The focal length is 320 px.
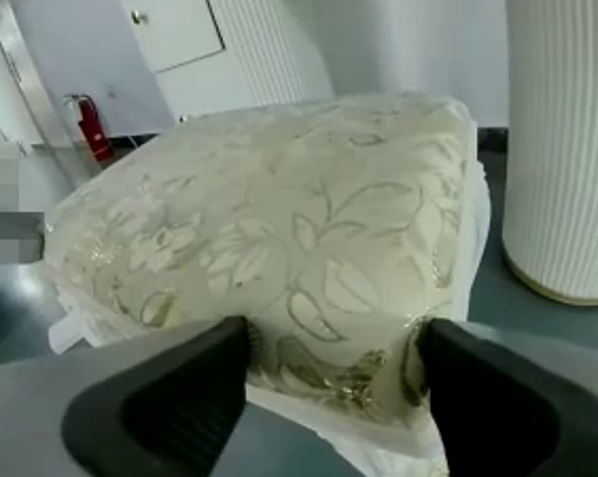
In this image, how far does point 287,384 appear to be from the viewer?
122 millimetres

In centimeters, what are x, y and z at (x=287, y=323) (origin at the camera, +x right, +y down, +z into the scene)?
(-0.4, 3.1, 11.9)

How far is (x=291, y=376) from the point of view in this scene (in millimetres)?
120

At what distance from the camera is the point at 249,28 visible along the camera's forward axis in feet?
1.51

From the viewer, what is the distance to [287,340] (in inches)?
4.69

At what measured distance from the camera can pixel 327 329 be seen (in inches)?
4.48

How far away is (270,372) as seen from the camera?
0.12m

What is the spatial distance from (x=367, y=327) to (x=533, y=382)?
57 millimetres

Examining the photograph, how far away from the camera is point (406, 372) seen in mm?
108

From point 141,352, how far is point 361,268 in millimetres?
75

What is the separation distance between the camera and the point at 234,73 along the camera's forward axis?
1.634 ft

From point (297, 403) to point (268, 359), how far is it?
0.02 meters

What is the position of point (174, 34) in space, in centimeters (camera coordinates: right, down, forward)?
(-21.4, -32.3, 44.3)

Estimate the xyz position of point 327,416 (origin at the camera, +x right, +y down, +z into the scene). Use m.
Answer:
(0.010, 0.069, 0.121)

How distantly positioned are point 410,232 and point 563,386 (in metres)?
0.07

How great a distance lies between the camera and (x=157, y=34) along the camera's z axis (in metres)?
0.45
